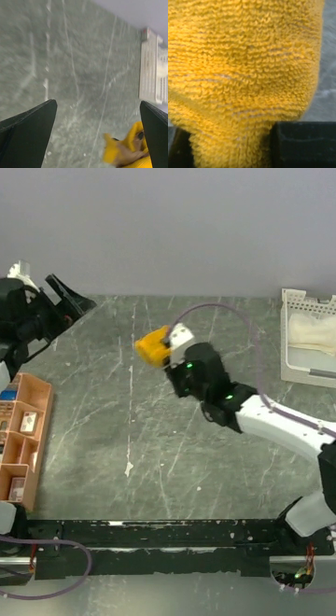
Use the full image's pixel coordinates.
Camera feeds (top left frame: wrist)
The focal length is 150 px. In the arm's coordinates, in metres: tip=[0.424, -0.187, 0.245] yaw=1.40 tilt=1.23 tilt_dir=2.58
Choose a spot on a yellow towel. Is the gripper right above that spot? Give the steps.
Yellow towel: at (110, 153)
Spot straight below the gripper: (17, 105)
Error right in the picture ≈ 0.054 m
Error up in the picture ≈ -0.063 m
Picture right, in the arm's axes = (cos(yaw), sin(yaw)) = (cos(1.40), sin(1.40)) = (0.170, 0.985)
Picture up, in the arm's axes = (-sin(yaw), cos(yaw)) = (-0.985, 0.170)
Move = error right · picture right + error up · picture up = 0.054 · (0.170, 0.985) + (-0.063) · (-0.985, 0.170) = (0.071, 0.042) m
Goal = tip + move = (0.424, -0.187) + (0.071, 0.042) = (0.495, -0.145) m
Distance to move = √(0.071² + 0.042²) = 0.082 m
Lined up (within 0.02 m)? 0.082 ≥ 0.02, so no
